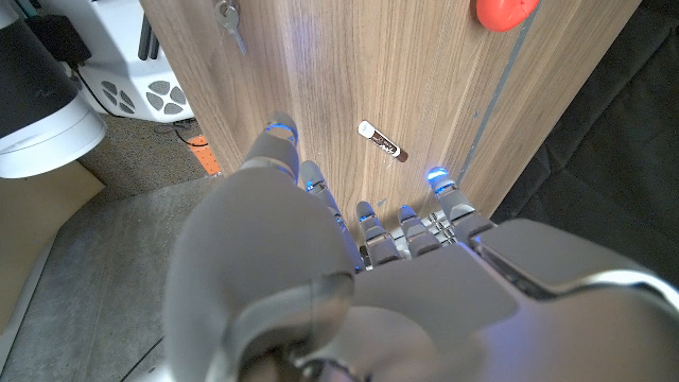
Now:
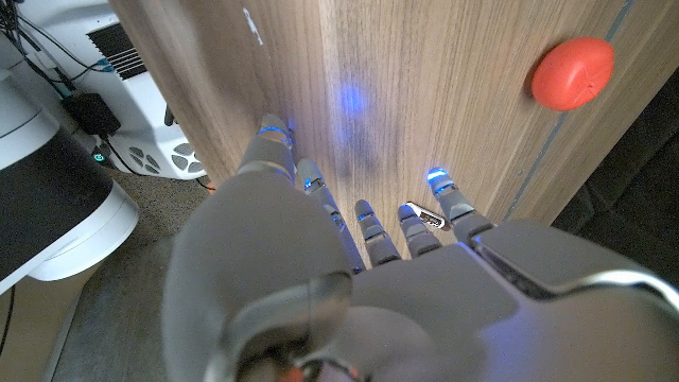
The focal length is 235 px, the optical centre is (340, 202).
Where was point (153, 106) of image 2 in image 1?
[126, 37]
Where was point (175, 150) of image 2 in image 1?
[150, 87]
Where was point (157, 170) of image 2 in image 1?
[132, 109]
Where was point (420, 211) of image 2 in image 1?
[373, 130]
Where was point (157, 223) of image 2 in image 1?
[135, 176]
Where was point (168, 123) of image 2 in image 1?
[142, 57]
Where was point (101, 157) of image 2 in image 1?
hidden
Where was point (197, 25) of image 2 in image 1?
out of view
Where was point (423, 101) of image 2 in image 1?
out of view
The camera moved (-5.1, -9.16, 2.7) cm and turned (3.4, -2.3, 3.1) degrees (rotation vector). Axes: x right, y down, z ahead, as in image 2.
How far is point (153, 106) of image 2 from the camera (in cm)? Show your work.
Same point in image 1: (126, 37)
Lens distortion: small, but non-square pixels can throw off triangulation
Depth by eye ≈ 62.6 cm
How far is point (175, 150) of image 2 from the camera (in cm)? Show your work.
Same point in image 1: (150, 87)
Lens distortion: small, but non-square pixels can throw off triangulation
Depth by eye ≈ 67.8 cm
